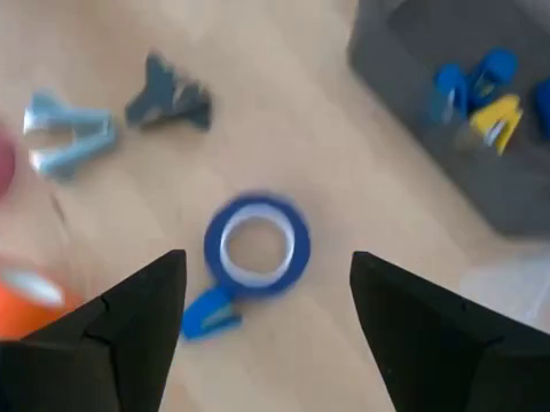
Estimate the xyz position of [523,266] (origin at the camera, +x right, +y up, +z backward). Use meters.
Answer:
(0.154, -0.038, -0.246)

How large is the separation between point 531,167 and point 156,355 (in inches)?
10.56

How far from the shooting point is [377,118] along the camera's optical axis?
0.848 feet

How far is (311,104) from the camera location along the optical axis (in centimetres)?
25.7

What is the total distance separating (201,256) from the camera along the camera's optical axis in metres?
0.235

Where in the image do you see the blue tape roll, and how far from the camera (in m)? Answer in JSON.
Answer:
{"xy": [258, 246], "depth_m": 0.238}

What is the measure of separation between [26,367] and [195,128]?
226 millimetres

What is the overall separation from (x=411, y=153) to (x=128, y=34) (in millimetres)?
215

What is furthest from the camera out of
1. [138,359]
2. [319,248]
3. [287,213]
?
[319,248]

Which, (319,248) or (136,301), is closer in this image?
(136,301)

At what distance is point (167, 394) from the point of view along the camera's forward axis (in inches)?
8.62

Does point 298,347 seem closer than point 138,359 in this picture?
No

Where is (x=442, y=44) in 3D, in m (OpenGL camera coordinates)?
(0.116, 0.113, -0.269)

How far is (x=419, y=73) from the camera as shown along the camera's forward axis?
0.707 ft

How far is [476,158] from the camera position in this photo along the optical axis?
225 mm

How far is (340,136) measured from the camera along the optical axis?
0.255m

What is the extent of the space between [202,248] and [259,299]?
0.158 feet

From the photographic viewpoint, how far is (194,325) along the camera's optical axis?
0.697 feet
